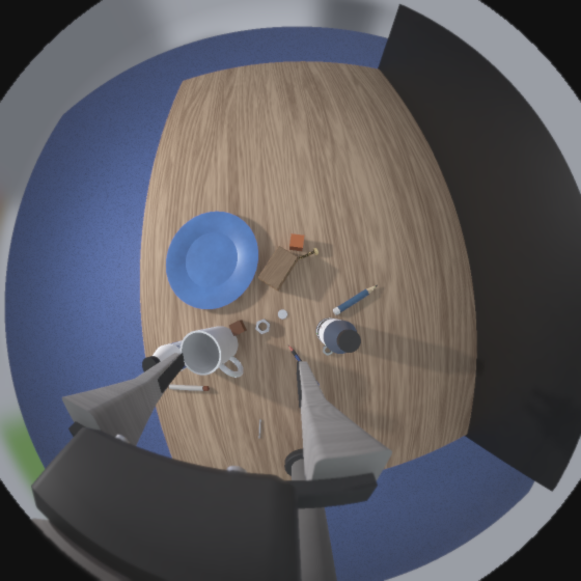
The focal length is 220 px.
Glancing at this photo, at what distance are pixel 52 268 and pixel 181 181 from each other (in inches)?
86.33

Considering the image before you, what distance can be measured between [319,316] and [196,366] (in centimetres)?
24.8

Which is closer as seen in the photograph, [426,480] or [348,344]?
[348,344]

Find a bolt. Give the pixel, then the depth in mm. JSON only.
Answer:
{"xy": [313, 252], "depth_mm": 424}

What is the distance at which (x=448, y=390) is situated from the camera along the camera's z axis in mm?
403

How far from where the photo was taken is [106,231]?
119.3cm

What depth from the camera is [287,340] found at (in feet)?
1.366

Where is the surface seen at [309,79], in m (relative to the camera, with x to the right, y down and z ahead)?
(0.068, -0.745, 0.496)

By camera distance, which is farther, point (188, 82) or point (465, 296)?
point (188, 82)

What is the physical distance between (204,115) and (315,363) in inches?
30.05

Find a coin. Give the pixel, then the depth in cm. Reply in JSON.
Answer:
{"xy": [282, 313], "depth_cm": 41.9}

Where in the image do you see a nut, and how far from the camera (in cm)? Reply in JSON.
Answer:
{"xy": [263, 331], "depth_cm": 40.5}

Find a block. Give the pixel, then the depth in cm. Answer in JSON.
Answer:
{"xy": [278, 268], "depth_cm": 39.2}

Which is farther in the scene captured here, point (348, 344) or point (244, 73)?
point (244, 73)

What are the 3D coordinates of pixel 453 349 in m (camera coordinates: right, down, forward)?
(0.406, 0.145, 0.413)

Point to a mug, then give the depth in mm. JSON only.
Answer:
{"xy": [208, 352], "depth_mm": 406}

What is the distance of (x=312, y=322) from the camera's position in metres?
0.420

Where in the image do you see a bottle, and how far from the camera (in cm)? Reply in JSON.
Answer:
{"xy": [332, 333], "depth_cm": 29.5}

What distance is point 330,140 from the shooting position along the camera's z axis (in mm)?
463

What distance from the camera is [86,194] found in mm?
1235

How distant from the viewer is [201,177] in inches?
17.79

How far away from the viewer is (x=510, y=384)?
0.273 metres

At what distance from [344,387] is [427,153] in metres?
0.694
